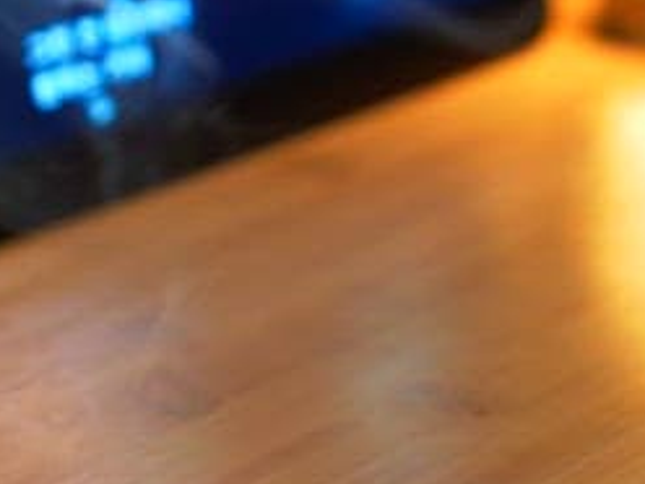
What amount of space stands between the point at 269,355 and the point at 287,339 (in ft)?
0.05

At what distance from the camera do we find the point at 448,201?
102 cm

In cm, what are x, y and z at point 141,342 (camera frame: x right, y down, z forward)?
(-7, 4, 90)

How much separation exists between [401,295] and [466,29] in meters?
0.20

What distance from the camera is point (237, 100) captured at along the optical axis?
3.26 ft

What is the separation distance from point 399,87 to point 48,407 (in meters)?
0.29

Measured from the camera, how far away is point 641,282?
3.05 feet

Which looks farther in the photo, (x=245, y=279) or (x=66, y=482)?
(x=245, y=279)

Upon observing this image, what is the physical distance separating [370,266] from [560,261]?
3.3 inches

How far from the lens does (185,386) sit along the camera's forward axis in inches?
33.9

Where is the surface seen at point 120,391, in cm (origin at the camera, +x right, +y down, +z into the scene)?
(-8, 6, 86)

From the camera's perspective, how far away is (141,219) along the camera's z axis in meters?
1.01

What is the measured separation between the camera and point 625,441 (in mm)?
797

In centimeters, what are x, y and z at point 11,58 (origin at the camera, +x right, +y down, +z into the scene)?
(-13, -8, 91)

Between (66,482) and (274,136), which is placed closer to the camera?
(66,482)

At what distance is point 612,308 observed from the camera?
0.90 meters

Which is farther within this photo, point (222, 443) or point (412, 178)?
point (412, 178)

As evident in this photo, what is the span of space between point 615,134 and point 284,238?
20 centimetres

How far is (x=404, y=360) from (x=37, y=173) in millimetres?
183

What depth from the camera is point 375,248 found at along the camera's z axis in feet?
3.20

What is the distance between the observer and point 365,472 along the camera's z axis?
788 mm
